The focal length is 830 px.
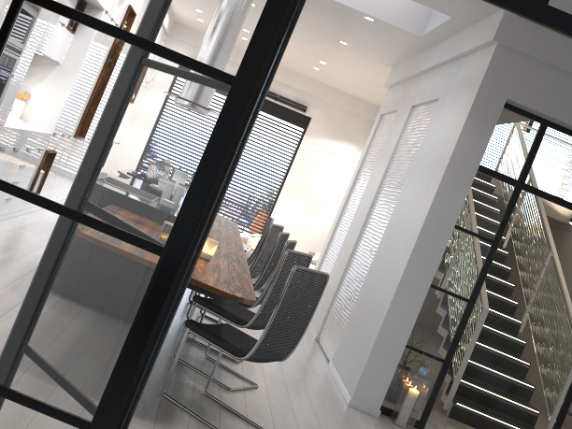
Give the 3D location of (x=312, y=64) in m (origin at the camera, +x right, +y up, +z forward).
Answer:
(0.43, 2.40, 13.19)

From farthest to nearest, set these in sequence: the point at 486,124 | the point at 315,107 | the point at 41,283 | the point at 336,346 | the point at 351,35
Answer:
1. the point at 315,107
2. the point at 351,35
3. the point at 336,346
4. the point at 486,124
5. the point at 41,283

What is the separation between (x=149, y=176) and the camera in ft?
7.49

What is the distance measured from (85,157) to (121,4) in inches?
17.3

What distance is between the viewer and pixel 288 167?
15.0 m

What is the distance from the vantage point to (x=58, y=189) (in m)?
2.27

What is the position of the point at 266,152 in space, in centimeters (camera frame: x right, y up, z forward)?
(-35, 114, 1521)

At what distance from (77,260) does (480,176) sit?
5.04 metres

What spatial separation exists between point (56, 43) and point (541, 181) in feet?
17.6

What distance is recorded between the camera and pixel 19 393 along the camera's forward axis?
230 centimetres

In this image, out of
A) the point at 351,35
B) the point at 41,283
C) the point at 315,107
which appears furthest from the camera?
the point at 315,107

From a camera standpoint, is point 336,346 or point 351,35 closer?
point 336,346

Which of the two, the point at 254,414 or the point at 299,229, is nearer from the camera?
the point at 254,414

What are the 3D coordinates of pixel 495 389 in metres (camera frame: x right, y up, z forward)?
(2.06, -1.71, 8.46)

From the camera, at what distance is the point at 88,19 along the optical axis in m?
2.24

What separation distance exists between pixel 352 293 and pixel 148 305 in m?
6.01

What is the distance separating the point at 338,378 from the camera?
727 cm

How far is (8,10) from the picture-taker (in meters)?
2.22

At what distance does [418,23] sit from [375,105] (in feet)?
21.0

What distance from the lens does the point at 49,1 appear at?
2225mm

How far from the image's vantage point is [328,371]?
7.63 m

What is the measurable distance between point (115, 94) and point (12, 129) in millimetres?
300

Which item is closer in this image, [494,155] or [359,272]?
[494,155]
